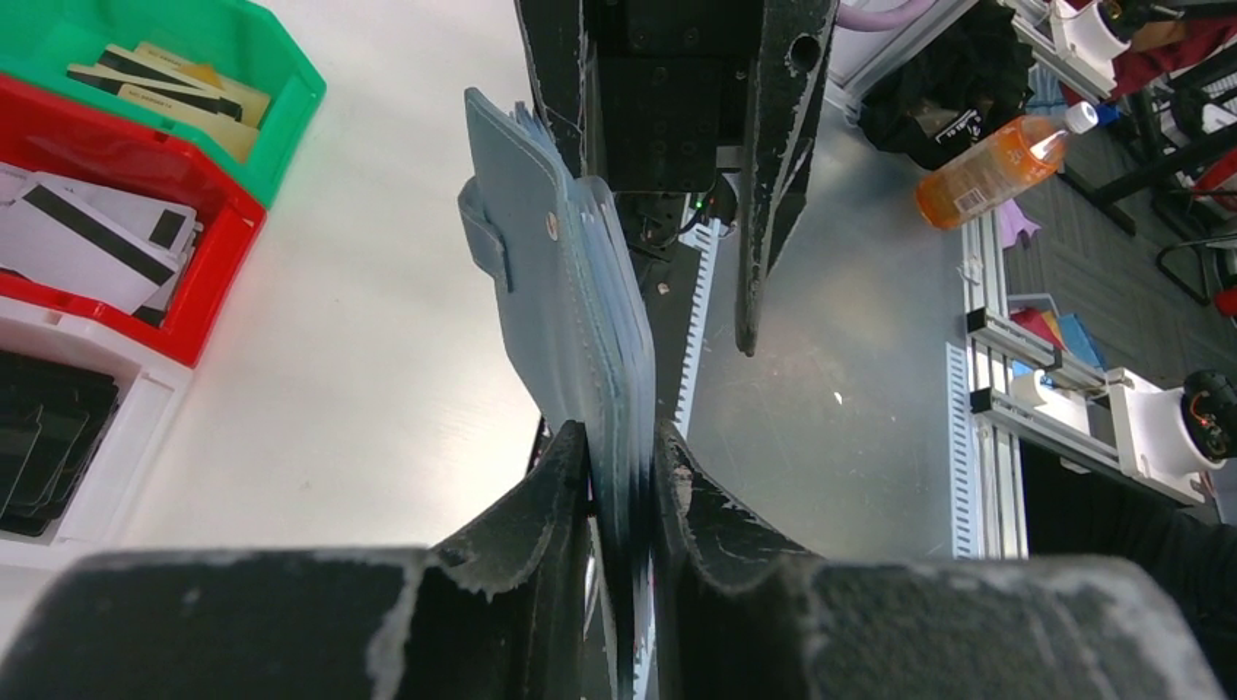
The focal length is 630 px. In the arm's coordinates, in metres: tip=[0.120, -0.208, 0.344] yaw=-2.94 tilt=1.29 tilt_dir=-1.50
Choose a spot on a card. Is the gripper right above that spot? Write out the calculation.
Card: pixel (66, 247)
Where the gripper would land: (419, 544)
Offset right in the image ≈ -0.228 m
Offset up in the image ≈ 0.161 m
Image right, in the arm's axes = (cos(yaw), sin(yaw)) = (cos(-2.94), sin(-2.94)) = (-0.980, -0.200)
Image up, in the arm's axes = (-sin(yaw), cos(yaw)) = (0.200, -0.980)
Move = offset right × image right + offset up × image up = -0.228 × (-0.980, -0.200) + 0.161 × (0.200, -0.980) = (0.256, -0.112) m
Target = tip + move = (0.120, -0.208) + (0.256, -0.112) = (0.376, -0.320) m
Distance to move = √(0.256² + (-0.112)²) = 0.279 m
Lined up (within 0.02 m)? 0.279 ≥ 0.02, so no
